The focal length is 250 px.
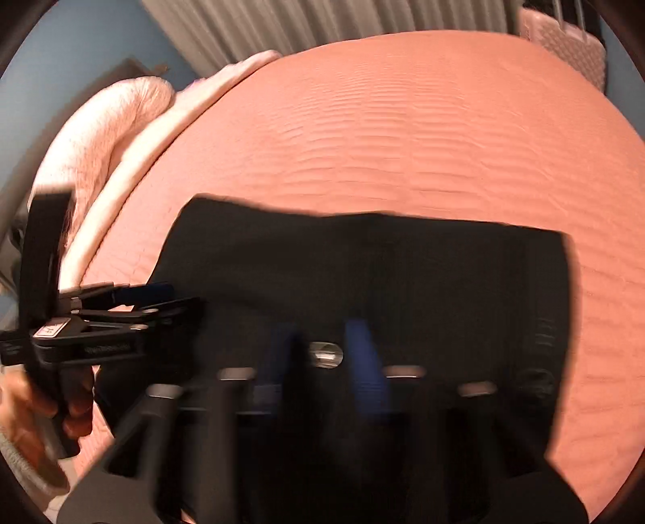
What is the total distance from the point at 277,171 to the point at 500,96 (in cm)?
37.9

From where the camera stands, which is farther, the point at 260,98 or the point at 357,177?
the point at 260,98

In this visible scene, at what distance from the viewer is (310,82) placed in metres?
0.492

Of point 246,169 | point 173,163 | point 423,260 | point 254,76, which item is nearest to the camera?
point 423,260

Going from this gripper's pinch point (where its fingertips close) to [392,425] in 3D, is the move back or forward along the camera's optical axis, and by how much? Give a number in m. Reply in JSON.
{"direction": "back", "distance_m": 0.069}

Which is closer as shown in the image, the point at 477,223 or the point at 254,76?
the point at 477,223

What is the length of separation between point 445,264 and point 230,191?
0.280m

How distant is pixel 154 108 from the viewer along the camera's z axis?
83.9 centimetres

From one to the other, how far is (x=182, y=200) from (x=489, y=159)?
0.442 m

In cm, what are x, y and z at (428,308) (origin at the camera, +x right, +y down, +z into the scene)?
(7.0, 2.9, 15.2)

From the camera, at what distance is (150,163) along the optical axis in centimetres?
61.4

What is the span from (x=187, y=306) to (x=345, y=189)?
0.619ft

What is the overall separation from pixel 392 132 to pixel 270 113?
301 mm

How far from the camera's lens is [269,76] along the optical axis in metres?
0.710

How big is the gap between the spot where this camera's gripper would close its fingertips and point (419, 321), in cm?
6.5

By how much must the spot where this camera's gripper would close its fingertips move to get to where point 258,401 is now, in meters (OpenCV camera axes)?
(-0.021, 0.007, -0.059)

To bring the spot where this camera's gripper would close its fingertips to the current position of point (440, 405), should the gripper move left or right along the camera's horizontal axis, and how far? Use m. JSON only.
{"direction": "right", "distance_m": 0.037}

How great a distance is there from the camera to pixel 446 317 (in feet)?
0.476

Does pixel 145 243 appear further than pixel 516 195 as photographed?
Yes

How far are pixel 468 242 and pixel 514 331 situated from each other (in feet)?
0.246

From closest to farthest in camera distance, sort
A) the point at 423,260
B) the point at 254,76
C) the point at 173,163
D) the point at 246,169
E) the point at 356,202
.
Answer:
the point at 423,260 → the point at 356,202 → the point at 246,169 → the point at 173,163 → the point at 254,76

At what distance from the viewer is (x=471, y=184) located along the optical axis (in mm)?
194

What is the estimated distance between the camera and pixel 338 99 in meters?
0.377

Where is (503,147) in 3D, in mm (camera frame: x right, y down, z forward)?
(204, -131, 204)

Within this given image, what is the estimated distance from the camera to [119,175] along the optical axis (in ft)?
2.040

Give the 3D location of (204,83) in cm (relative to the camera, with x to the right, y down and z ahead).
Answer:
(-63.9, -98.8, 99.9)

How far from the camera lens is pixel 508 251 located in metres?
0.151
